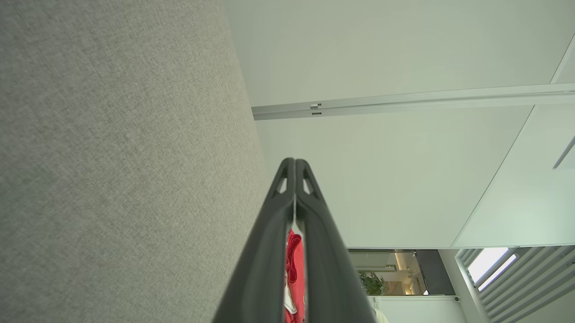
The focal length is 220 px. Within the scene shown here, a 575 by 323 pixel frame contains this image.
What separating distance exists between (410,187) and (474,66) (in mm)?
524

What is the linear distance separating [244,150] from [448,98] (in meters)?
0.70

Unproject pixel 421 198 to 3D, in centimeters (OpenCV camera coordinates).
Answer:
(61.0, 20.3, 97.6)

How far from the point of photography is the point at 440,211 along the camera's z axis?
1.01 m

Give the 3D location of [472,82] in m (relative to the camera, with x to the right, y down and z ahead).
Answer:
(0.565, -0.214, 0.643)

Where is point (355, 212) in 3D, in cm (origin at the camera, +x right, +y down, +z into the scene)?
(34.8, 29.7, 110.0)

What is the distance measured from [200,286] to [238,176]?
0.445ft

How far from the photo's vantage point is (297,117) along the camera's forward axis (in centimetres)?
78.2

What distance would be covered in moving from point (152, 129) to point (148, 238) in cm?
7.8

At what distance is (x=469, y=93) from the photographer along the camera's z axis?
670 mm

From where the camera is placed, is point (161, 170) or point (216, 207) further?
point (216, 207)

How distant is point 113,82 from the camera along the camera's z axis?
0.425ft

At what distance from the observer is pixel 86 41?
114 mm

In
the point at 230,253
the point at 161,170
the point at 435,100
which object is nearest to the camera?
the point at 161,170

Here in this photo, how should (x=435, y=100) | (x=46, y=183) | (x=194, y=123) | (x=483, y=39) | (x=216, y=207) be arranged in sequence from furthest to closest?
(x=435, y=100)
(x=483, y=39)
(x=216, y=207)
(x=194, y=123)
(x=46, y=183)

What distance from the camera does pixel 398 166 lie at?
883 millimetres

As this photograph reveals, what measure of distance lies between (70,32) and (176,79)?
8.0 cm

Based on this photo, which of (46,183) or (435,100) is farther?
(435,100)

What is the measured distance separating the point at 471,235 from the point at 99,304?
1512 millimetres

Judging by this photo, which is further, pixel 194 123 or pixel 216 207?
pixel 216 207

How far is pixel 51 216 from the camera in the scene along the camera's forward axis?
9.9 cm

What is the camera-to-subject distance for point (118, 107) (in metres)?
0.13

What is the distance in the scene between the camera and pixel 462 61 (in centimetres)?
60.9
